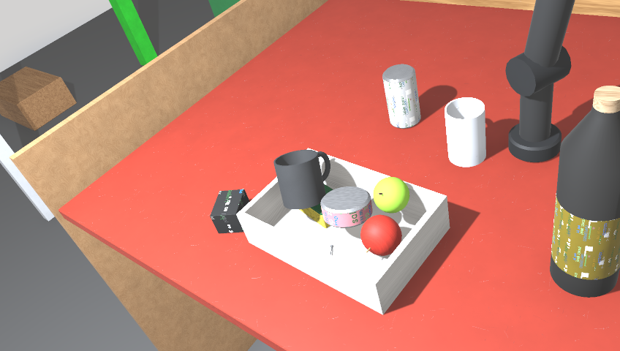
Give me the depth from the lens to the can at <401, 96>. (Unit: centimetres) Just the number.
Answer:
107.0
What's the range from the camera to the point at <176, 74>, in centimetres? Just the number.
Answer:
135.2
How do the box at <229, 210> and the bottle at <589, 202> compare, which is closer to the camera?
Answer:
bottle
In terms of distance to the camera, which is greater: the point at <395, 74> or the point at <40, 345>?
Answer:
point at <40, 345>
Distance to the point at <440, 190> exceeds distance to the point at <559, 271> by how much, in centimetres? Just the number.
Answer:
22.0
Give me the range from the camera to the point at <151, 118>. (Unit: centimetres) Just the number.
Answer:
133.0
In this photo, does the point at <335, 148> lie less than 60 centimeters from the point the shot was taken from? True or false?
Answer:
false
